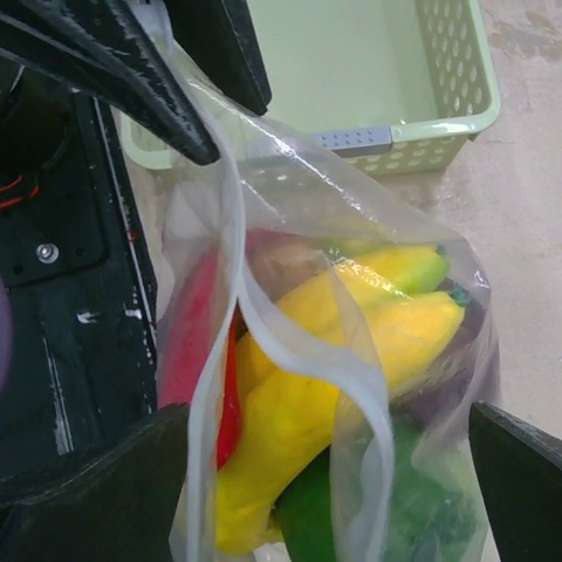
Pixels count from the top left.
the food at pixel (288, 406) left or right of hand: left
end effector to the food at pixel (288, 406) axial (inches): 0.4
